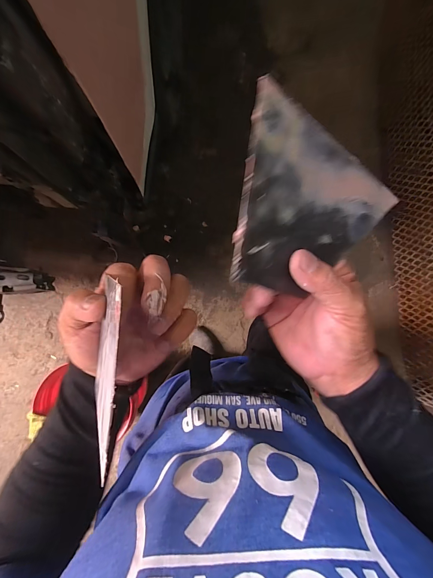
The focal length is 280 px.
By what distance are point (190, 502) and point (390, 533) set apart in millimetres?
126

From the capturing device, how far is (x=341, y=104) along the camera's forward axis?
59.17 inches

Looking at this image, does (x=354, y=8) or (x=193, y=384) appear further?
(x=354, y=8)

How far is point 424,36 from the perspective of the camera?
1.232 meters

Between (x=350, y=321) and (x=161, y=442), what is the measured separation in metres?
0.213

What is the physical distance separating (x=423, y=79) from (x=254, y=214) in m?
1.637

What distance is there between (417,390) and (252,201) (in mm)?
1444

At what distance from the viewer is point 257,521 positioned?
0.175 m

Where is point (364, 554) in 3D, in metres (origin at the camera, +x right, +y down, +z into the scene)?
(0.083, 0.149, 0.156)

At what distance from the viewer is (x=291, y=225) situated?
0.181 meters

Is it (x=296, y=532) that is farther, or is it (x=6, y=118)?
(x=6, y=118)

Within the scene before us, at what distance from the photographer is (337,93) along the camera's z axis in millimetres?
1514

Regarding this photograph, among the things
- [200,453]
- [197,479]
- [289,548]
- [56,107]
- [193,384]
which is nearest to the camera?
[289,548]

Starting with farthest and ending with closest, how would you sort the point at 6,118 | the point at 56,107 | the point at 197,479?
the point at 56,107 → the point at 6,118 → the point at 197,479

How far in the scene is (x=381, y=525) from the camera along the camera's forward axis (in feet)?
0.577

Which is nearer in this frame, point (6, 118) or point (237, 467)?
point (237, 467)

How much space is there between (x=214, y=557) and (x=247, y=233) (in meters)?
0.185

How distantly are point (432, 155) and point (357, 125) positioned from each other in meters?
0.443

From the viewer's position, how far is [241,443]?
0.787 ft

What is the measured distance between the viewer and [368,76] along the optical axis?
1.423 meters

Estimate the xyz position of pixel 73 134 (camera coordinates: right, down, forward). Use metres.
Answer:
(-0.266, -0.289, 0.519)

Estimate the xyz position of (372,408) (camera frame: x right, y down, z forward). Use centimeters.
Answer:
(12.5, 9.6, 22.4)

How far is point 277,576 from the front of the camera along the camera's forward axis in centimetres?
14.5
